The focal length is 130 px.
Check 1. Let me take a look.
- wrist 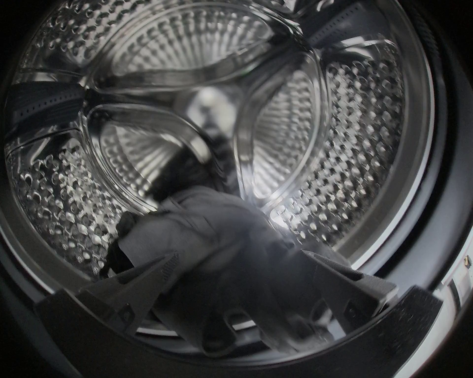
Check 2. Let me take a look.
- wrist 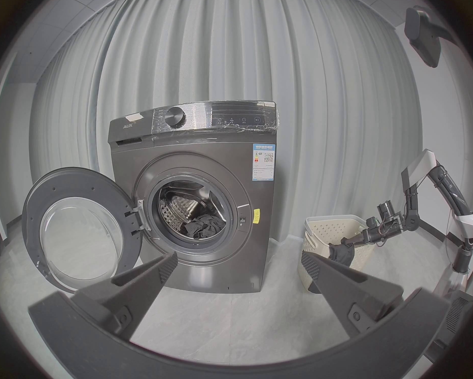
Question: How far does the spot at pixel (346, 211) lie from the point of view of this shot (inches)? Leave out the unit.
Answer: 35.5

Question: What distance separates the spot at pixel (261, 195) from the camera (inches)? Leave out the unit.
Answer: 16.2

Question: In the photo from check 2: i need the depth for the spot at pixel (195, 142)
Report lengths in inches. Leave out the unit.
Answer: 14.1

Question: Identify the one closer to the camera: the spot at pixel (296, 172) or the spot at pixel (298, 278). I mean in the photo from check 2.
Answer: spot at pixel (298, 278)

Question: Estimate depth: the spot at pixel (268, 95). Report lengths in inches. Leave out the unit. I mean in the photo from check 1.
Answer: 7.1

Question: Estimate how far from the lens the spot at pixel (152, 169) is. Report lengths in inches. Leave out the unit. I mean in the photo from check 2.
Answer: 15.6

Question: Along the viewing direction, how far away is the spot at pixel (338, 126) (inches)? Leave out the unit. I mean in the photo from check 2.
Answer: 27.9

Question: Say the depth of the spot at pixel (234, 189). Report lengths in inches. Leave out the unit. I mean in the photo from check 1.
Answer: 10.0

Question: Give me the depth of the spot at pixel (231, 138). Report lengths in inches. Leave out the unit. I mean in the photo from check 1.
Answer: 7.9

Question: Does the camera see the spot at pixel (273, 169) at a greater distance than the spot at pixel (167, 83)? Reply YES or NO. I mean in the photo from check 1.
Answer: YES.

